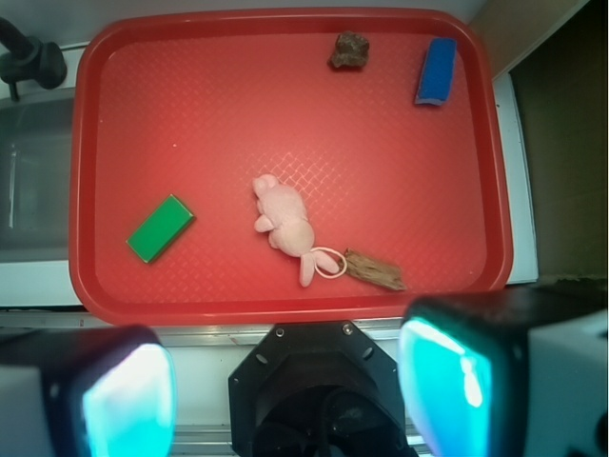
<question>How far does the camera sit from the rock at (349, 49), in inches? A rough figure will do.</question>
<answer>That's 12 in.</answer>
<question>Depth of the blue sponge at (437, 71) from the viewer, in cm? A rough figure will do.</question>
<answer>The camera is 30 cm from the blue sponge at (437, 71).</answer>
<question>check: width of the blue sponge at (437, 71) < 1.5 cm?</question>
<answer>no</answer>
